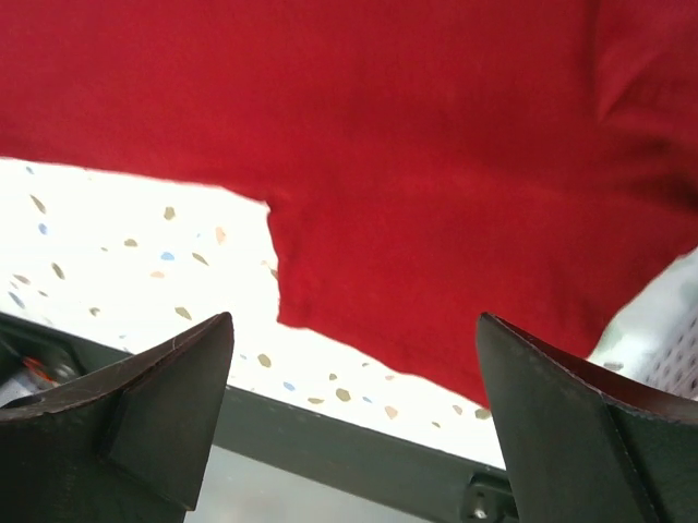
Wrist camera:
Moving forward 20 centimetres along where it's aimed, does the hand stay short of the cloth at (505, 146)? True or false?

false

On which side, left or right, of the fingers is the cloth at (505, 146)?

right

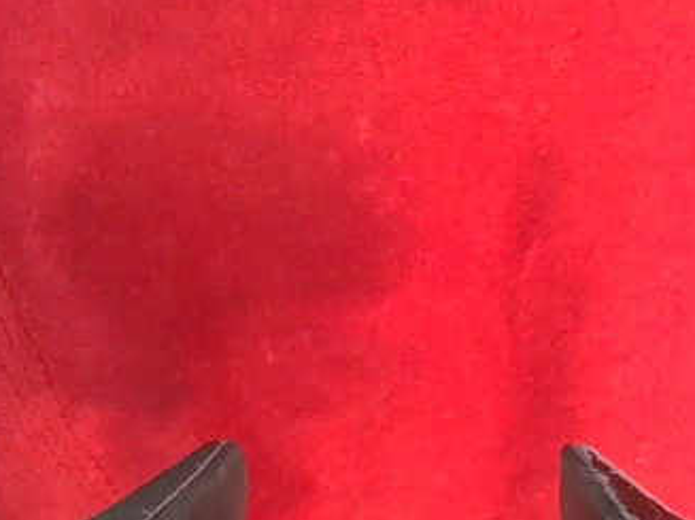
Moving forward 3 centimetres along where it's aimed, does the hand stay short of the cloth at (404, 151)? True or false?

true

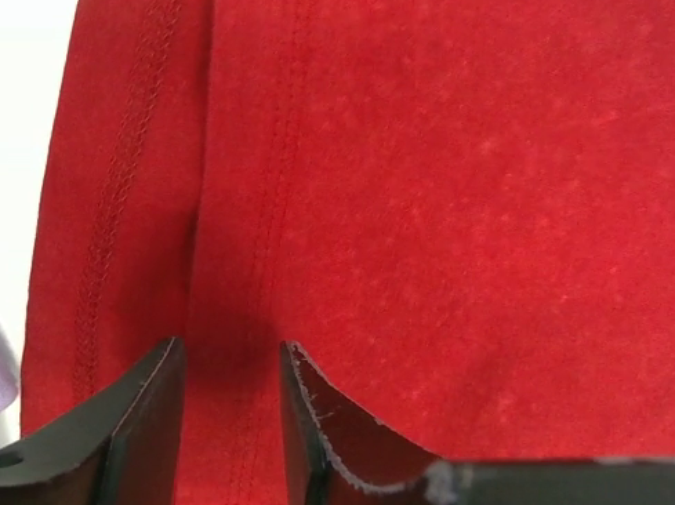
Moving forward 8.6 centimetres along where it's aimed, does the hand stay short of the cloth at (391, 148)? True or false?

false

